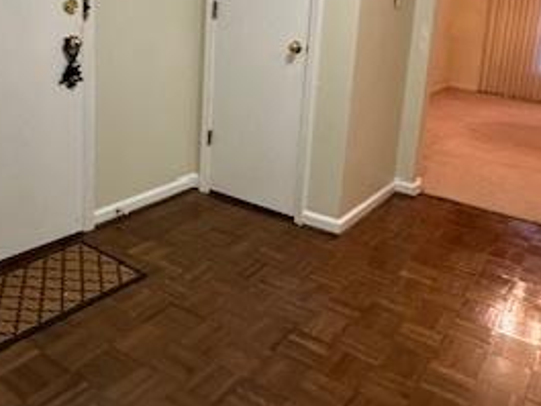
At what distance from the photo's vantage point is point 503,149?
14.4 ft

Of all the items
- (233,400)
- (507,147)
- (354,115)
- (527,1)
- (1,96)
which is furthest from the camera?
(527,1)

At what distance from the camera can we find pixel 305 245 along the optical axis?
2.59 meters

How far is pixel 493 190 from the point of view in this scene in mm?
3438

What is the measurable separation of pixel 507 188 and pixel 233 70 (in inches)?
82.0

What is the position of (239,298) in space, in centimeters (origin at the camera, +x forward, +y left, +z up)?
(216, 11, -35)

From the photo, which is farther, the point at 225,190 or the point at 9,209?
the point at 225,190

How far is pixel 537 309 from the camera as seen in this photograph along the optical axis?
7.18 ft

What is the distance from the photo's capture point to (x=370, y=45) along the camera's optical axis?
2.49 meters

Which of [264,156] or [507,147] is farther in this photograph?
[507,147]

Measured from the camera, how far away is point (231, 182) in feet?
9.83

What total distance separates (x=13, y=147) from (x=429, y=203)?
2325 millimetres

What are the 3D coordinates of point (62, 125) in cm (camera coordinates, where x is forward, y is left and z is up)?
(229, 92, 37)

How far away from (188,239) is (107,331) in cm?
70

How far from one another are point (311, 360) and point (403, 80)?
1.86 m

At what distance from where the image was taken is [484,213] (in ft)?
10.1

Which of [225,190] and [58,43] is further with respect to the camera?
[225,190]

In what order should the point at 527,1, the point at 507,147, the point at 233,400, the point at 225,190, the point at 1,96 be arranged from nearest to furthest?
the point at 233,400 < the point at 1,96 < the point at 225,190 < the point at 507,147 < the point at 527,1

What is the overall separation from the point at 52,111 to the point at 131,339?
1.03 metres

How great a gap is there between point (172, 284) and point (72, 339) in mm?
440

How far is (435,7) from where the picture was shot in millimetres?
2830

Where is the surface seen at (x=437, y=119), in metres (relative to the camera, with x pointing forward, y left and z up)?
(5.29, -1.80, 0.93)

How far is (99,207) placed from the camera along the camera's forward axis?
2.62 meters
